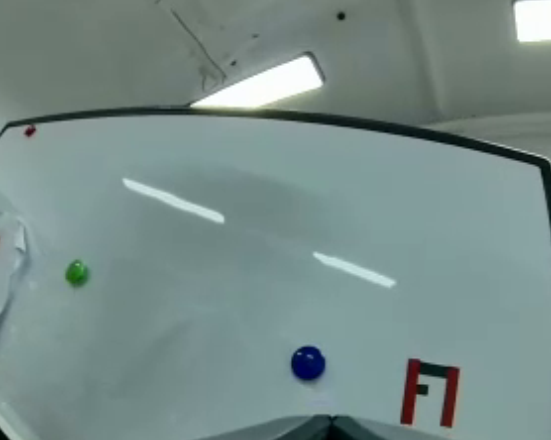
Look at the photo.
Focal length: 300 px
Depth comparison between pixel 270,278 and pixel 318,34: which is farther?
pixel 318,34
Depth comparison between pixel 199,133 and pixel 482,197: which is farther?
pixel 199,133
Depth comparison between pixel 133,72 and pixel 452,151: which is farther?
pixel 133,72
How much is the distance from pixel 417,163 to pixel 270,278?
0.220 metres
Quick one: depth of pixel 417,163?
0.335 metres
